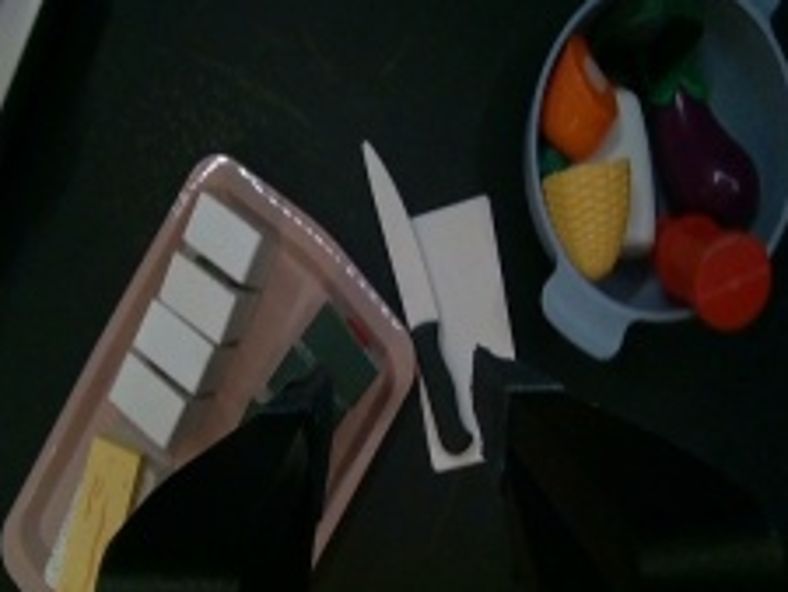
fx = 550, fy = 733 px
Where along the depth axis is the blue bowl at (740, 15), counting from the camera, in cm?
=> around 24.4cm
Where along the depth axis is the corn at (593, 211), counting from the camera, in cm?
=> around 23.4cm
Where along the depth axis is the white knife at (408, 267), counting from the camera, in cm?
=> around 29.6cm
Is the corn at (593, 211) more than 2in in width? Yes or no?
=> no
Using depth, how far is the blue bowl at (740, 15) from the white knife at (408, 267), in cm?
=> around 17.5cm
